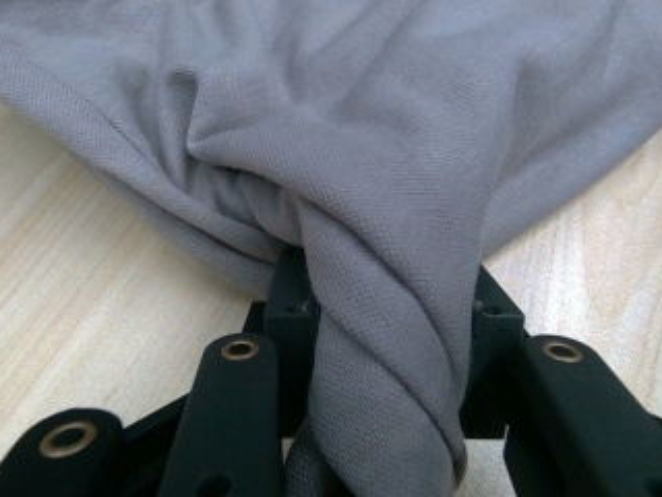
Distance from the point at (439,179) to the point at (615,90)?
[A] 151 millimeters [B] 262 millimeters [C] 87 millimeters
C
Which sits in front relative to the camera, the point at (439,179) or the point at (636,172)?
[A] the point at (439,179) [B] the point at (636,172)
A
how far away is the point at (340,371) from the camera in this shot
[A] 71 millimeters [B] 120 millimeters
A
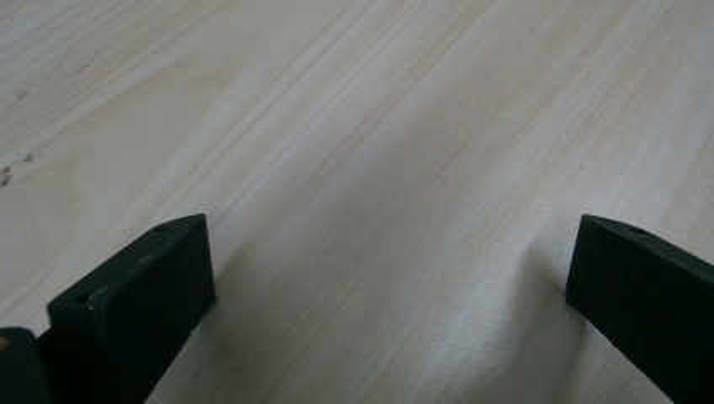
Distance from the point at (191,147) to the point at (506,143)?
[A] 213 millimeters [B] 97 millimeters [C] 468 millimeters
B
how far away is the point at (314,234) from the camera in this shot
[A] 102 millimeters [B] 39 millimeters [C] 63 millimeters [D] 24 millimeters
A
